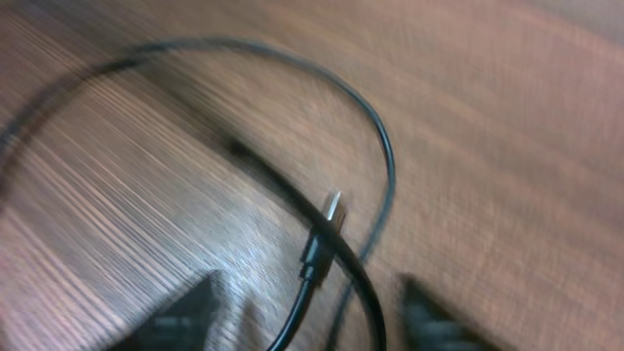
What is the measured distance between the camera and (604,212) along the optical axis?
0.146 metres

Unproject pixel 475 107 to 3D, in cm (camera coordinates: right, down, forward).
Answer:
(8.9, -3.8, 17.2)

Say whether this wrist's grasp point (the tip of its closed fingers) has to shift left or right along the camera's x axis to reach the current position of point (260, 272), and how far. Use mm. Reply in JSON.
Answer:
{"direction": "left", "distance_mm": 20}

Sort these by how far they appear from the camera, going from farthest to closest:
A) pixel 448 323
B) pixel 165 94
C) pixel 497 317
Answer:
1. pixel 165 94
2. pixel 497 317
3. pixel 448 323

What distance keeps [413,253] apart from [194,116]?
4.97 inches

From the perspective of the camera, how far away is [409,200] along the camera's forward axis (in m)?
0.146

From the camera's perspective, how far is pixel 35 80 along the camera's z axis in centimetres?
17.2

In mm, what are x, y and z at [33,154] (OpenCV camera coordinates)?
(-135, -11, 151)

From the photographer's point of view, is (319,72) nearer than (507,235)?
No

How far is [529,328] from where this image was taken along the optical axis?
12.3cm

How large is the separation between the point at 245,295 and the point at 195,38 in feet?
0.500

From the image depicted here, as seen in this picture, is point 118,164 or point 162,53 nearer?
point 118,164

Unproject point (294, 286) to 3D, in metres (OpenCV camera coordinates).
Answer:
(-0.007, 0.044, 0.128)

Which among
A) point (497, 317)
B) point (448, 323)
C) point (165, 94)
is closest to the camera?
point (448, 323)

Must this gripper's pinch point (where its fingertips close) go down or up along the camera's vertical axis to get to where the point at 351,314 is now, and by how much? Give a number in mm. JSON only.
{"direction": "down", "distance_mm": 20}

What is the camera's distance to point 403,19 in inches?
7.98

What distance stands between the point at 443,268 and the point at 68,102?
203 mm

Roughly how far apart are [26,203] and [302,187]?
0.124 metres

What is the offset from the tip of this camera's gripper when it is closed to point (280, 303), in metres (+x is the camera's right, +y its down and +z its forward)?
(-0.012, 0.017, 0.030)

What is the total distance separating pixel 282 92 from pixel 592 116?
6.69 inches

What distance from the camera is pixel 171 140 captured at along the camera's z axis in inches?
6.18

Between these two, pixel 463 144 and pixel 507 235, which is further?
pixel 463 144

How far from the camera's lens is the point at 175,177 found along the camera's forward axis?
0.148 meters

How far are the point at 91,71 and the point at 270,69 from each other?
101mm

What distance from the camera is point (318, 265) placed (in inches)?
5.02

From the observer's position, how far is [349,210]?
143 millimetres

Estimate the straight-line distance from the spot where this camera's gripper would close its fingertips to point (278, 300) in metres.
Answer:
0.036
